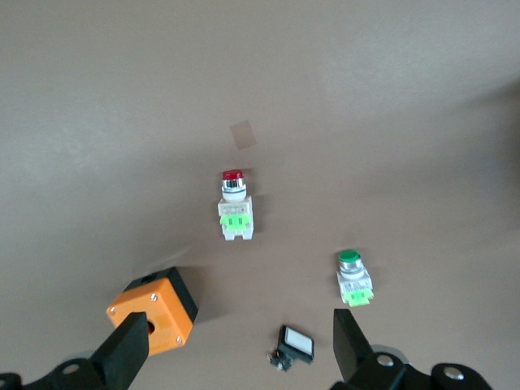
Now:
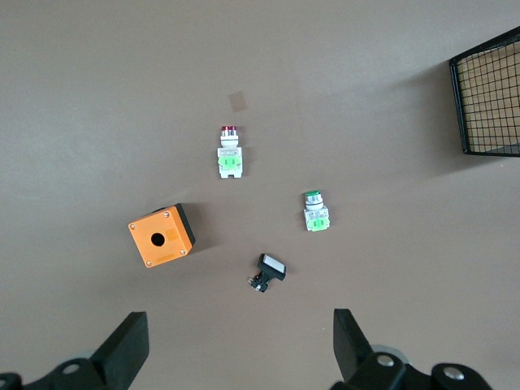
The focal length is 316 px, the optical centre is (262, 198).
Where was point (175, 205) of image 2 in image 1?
[169, 274]
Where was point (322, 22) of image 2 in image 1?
[365, 13]
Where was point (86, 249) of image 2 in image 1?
[65, 320]
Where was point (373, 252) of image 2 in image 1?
[428, 321]
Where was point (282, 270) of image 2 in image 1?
[309, 349]
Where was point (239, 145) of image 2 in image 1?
[247, 197]
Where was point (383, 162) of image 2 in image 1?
[448, 210]
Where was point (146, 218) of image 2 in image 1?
[129, 300]
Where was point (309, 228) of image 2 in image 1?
[344, 301]
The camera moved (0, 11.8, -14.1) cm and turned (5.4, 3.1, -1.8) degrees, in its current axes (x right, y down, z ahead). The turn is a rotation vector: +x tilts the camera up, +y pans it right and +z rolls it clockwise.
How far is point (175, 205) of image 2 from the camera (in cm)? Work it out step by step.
Same point in image 1: (169, 274)
Lens distortion: small
With the camera's turn undone = (169, 274) rotated by (-5.4, -3.1, 1.8) degrees = (144, 305)
Disparity in y = 305 − 205 = 100 px
Pixels from centre = 305 − 198 = 107 px
Depth = (focal length × move down − pixels from centre × move ahead) / disparity = (316 × 11.8 − 107 × (-14.1)) / 100 = (3728.8 − (-1508.7)) / 100 = 5237.5 / 100 = 52.4 cm
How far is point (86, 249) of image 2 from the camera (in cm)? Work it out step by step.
Same point in image 1: (65, 320)
Lens distortion: small
With the camera's turn undone = (65, 320) rotated by (-5.4, -3.1, 1.8) degrees = (27, 354)
Disparity in y = 354 − 249 = 105 px
Pixels from centre = 354 − 198 = 156 px
Depth = (focal length × move down − pixels from centre × move ahead) / disparity = (316 × 11.8 − 156 × (-14.1)) / 105 = (3728.8 − (-2199.6)) / 105 = 5928.4 / 105 = 56.5 cm
